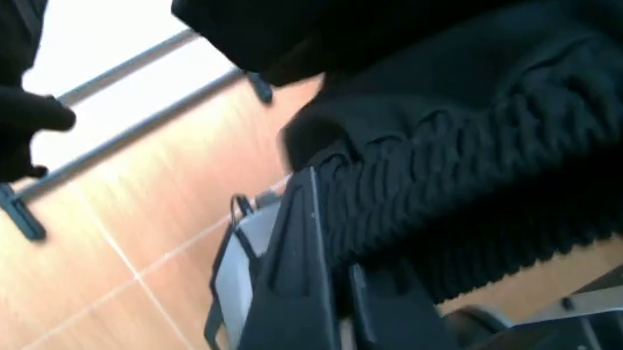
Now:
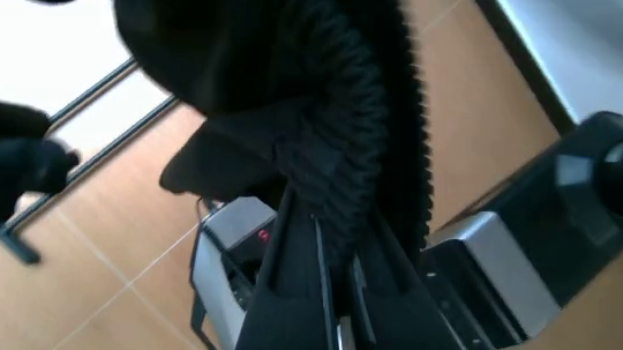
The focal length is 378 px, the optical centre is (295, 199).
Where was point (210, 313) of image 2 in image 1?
[227, 322]
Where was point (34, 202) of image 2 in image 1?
[47, 173]
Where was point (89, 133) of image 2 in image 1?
[120, 107]
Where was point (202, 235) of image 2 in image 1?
[233, 237]
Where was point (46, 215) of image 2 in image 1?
[59, 189]
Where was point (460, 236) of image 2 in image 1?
out of view
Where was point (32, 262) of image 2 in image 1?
[37, 238]
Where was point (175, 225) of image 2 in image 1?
[197, 220]
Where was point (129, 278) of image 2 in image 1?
[138, 270]
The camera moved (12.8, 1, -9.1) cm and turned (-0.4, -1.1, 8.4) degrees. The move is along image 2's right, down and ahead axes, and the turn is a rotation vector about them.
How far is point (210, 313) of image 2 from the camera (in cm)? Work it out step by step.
In image 1: (227, 322)
Lens distortion: small
With the camera's turn undone = (227, 322) rotated by (0.4, 1.1, -8.4) degrees = (253, 327)
Shift in x = 253 - 210 = 43 px
Pixels from centre = 253 - 295 = -42 px
Depth = (focal length × move right - pixels from centre × move ahead) / shift = (378 × 12.8 - (-42) × (-9.1)) / 43 = (4838.4 - 382.2) / 43 = 4456.2 / 43 = 103.6 cm
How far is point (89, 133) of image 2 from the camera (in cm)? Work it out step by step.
In image 1: (120, 107)
Lens distortion: small
With the camera's turn undone = (120, 107) rotated by (0.4, 1.1, -8.4) degrees = (117, 131)
Shift in x = 117 - 89 = 28 px
Pixels from centre = 117 - 295 = -178 px
Depth = (focal length × move right - pixels from centre × move ahead) / shift = (378 × 12.8 - (-178) × (-9.1)) / 28 = (4838.4 - 1619.8) / 28 = 3218.6 / 28 = 115.0 cm
